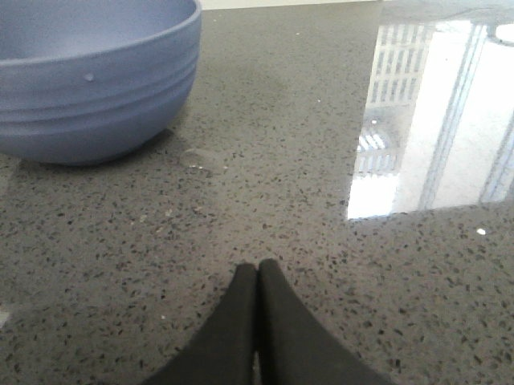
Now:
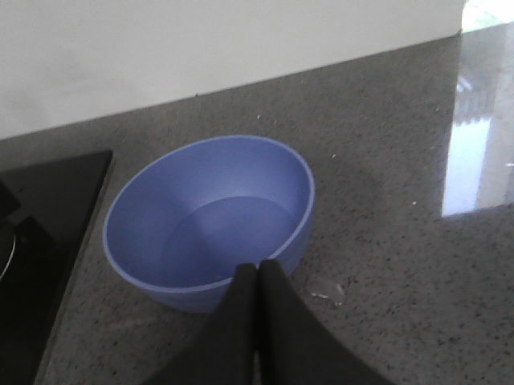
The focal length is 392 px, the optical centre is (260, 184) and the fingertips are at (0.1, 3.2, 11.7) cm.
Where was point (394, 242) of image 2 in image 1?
[292, 127]
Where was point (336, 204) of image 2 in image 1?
[235, 99]
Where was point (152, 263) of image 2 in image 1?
out of view
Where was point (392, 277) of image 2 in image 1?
[284, 153]
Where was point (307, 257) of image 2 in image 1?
[188, 135]
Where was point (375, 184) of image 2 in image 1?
[280, 87]
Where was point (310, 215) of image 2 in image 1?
[190, 24]
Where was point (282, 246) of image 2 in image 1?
[139, 39]
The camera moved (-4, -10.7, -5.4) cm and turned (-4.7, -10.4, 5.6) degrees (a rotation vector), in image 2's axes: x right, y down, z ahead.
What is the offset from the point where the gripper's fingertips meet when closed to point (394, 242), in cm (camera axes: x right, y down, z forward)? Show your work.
In image 1: (292, 127)
Lens distortion: small
Corrected for the turn = (292, 127) rotated by (4.7, 10.4, -5.6) degrees = (359, 85)
Shift in y = 85 − 242 = -157 px
Pixels from centre = 85 − 184 = -99 px
Depth = (focal length × move down − pixels from centre × move ahead) / shift = (392 × (-10.7) − (-99) × (-5.4)) / (-157) = (-4194.4 − 534.6) / (-157) = -4729 / (-157) = 30.1 cm
Right of the camera = (x − centre x) × depth / focal length = (394 − 260) × 30.1 / 392 = 10.3 cm
Down from the camera = (y − centre y) × depth / focal length = (242 − 184) × 30.1 / 392 = 4.5 cm
From the fingertips = (right, down, depth) − fingertips = (10.3, 4.5, 30.1) − (0.1, 3.2, 11.7) = (10.2, 1.3, 18.4) cm
Is that point where the fingertips would close? no
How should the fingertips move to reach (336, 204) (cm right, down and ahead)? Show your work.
In image 1: (235, 99)
Lens distortion: small
Corrected for the turn = (235, 99) rotated by (4.7, 10.4, -5.6) degrees = (297, 64)
Shift in y = 64 − 204 = -140 px
Pixels from centre = 64 − 184 = -120 px
Depth = (focal length × move down − pixels from centre × move ahead) / shift = (392 × (-10.7) − (-120) × (-5.4)) / (-140) = (-4194.4 − 648) / (-140) = -4842.4 / (-140) = 34.6 cm
Right of the camera = (x − centre x) × depth / focal length = (336 − 260) × 34.6 / 392 = 6.7 cm
Down from the camera = (y − centre y) × depth / focal length = (204 − 184) × 34.6 / 392 = 1.8 cm
From the fingertips = (right, down, depth) − fingertips = (6.7, 1.8, 34.6) − (0.1, 3.2, 11.7) = (6.6, -1.4, 22.9) cm
Is that point where the fingertips would close? no
